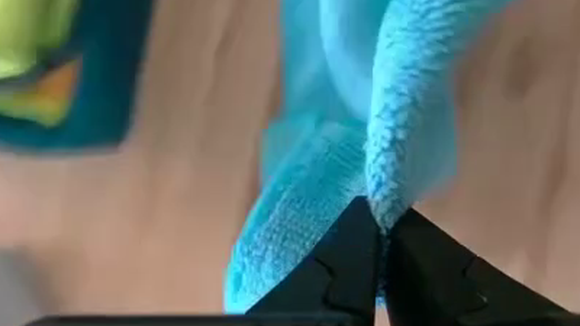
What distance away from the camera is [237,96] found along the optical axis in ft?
1.04

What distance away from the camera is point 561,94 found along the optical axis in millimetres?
259

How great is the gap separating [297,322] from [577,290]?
277 millimetres

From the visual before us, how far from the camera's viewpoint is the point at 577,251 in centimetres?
25.3

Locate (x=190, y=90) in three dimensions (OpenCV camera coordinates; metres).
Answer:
(-0.067, -0.050, 0.327)

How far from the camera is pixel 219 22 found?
1.062 feet

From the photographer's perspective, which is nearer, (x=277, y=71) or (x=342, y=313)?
(x=342, y=313)

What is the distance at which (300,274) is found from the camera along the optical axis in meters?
0.07

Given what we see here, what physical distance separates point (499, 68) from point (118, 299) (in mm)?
290

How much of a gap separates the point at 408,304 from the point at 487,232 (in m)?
0.21

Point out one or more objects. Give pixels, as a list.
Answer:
- towel [384,184]

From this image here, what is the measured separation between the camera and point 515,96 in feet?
0.87

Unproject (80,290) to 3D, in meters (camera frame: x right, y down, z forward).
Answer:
(-0.142, 0.087, 0.342)

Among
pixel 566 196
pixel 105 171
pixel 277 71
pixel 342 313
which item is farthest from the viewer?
pixel 105 171

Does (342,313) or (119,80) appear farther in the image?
(119,80)

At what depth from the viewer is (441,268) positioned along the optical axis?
0.07 metres

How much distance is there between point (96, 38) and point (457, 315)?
0.908 feet

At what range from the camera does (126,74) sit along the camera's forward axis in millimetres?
319
